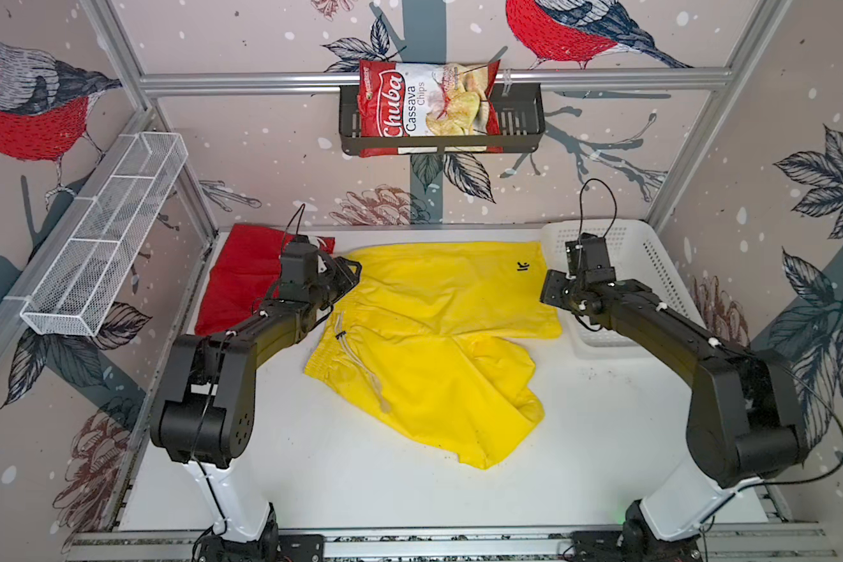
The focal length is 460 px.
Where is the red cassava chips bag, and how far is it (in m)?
(397, 100), 0.907 m
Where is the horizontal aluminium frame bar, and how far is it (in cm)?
(514, 81), 93.5 cm
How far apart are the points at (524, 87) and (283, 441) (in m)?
0.843
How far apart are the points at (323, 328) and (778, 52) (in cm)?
107.3
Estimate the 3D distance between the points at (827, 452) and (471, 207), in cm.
85.4
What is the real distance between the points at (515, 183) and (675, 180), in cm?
39.0
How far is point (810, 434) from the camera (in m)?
0.792
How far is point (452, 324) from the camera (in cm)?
101.6
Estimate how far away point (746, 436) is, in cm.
47.6
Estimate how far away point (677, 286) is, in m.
0.994
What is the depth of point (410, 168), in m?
1.170
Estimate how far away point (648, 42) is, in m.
0.934
